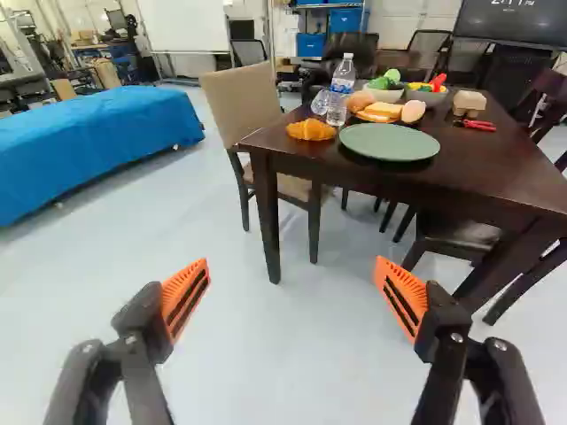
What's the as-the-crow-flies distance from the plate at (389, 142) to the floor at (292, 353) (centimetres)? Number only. 82.0
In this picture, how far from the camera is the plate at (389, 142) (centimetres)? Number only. 57.2
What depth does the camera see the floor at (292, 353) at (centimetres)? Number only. 82.5
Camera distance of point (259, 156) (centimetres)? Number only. 59.1
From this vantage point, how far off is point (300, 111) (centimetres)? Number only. 82.4
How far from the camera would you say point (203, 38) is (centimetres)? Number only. 379.7
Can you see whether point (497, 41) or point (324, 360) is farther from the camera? point (497, 41)
